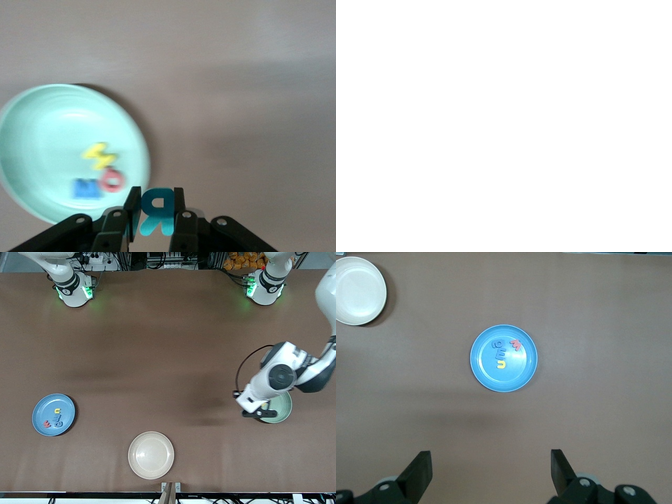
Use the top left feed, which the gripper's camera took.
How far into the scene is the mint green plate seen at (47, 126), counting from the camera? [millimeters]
271
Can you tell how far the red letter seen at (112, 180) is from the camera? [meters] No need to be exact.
0.28
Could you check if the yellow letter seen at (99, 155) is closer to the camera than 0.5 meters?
Yes.
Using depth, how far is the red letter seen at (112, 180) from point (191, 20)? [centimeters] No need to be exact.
23
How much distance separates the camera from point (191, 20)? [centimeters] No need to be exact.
24
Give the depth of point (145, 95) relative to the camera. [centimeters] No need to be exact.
26
